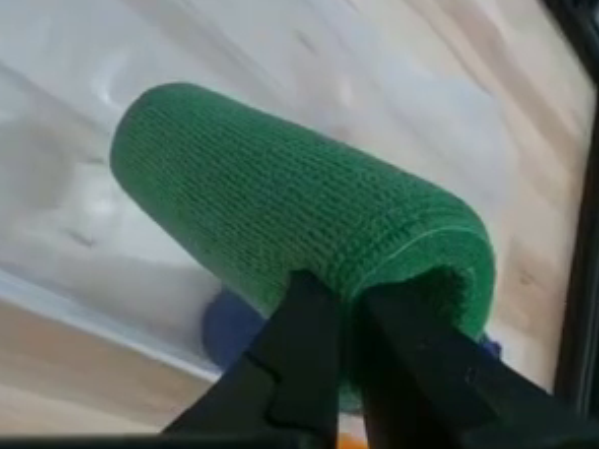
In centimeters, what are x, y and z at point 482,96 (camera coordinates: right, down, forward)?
(12.1, -8.5, 43.4)

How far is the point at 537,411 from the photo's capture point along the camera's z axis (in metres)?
0.063

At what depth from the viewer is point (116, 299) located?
23.6 cm

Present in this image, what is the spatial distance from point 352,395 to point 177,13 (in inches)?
7.76

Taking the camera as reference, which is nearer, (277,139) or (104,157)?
(277,139)

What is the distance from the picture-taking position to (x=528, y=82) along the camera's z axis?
0.487 metres

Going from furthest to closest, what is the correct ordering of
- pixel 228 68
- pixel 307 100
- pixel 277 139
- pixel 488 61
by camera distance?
pixel 488 61
pixel 307 100
pixel 228 68
pixel 277 139

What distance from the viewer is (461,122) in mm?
414

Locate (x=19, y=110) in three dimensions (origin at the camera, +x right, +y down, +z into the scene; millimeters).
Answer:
(-90, -37, 208)

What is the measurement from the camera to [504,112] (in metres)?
0.457

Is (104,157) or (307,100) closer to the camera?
(104,157)

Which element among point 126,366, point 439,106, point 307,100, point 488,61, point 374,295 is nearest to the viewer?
point 374,295

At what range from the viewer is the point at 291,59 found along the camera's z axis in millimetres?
299

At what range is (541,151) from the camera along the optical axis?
1.653 feet

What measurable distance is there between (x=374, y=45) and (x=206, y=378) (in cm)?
19.1

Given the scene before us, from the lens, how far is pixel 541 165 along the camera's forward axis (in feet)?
1.654

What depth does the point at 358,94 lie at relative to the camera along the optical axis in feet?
1.101

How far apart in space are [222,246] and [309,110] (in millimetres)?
188

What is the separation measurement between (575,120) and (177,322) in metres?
0.430

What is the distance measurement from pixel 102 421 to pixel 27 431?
25 mm

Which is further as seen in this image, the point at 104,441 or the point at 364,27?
the point at 364,27

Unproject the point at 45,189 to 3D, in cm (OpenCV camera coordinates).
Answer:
(-8.4, -1.2, 21.6)

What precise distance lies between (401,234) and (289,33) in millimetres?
212
